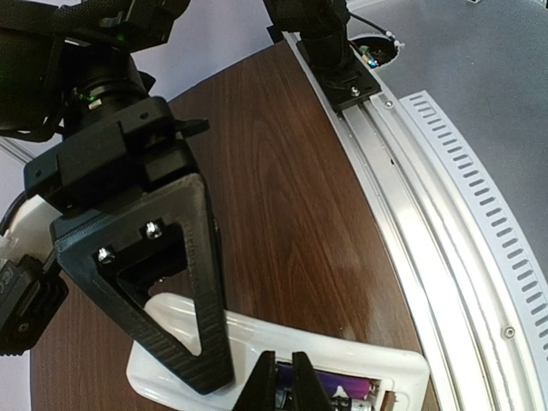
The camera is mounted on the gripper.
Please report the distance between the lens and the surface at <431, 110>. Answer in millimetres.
290
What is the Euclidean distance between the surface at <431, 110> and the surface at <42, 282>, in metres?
0.37
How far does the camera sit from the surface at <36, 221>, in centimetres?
10
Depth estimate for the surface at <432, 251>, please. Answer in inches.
9
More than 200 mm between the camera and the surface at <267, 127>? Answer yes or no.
yes
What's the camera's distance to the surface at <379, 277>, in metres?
0.24
